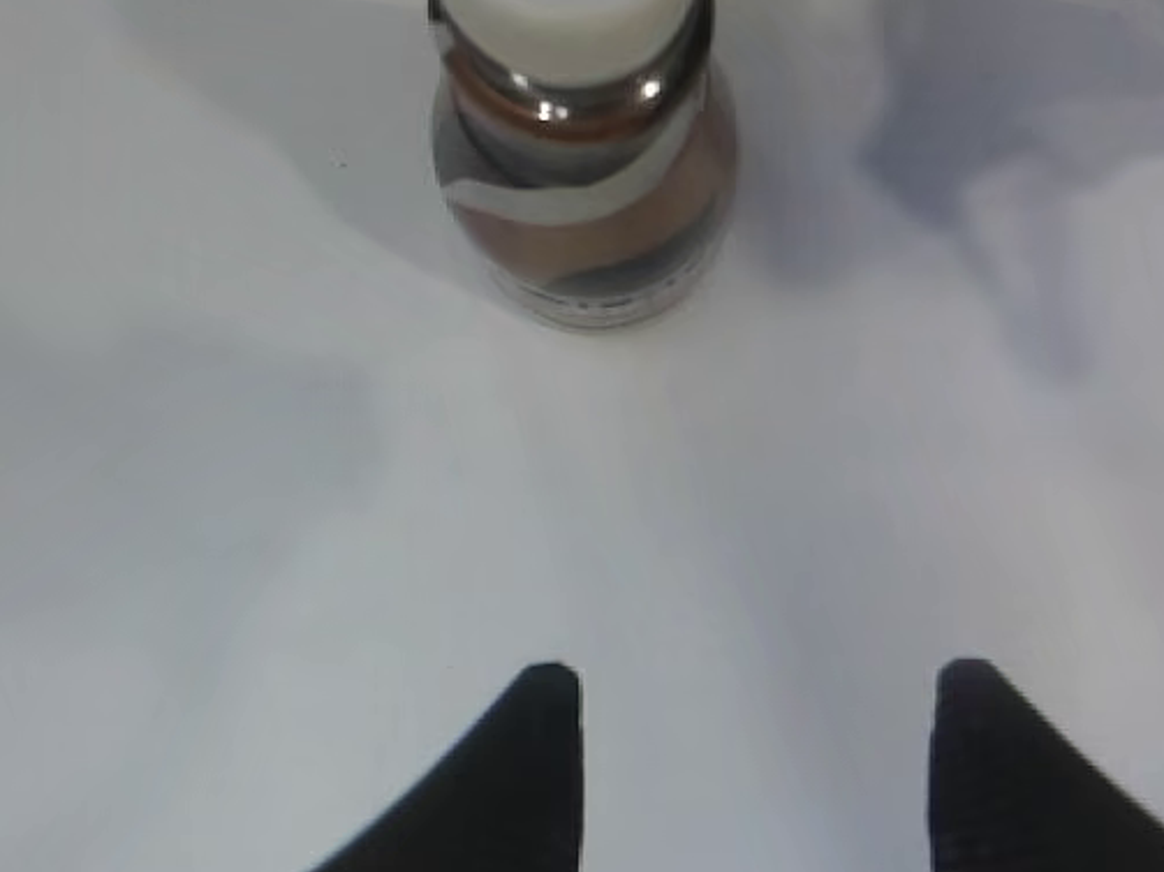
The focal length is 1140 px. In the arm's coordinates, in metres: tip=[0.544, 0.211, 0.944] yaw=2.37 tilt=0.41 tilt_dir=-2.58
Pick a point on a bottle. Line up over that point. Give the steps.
Bottle: pixel (584, 128)
Where the gripper would land: (680, 588)
Offset right in the image ~ -0.020 m
Offset up in the image ~ 0.075 m
Image right, in the arm's axes = (cos(yaw), sin(yaw)) = (cos(2.37), sin(2.37)) = (-0.717, 0.697)
Image up, in the arm's axes = (-sin(yaw), cos(yaw)) = (-0.697, -0.717)
Move = offset right * image right + offset up * image up = -0.020 * (-0.717, 0.697) + 0.075 * (-0.697, -0.717) = (-0.038, -0.068) m
Target = tip + move = (0.544, 0.211) + (-0.038, -0.068) = (0.506, 0.143) m
Length of the move = sqrt((-0.038)**2 + (-0.068)**2) = 0.078 m
Lined up already (within 0.02 m)? 0.078 >= 0.02, so no
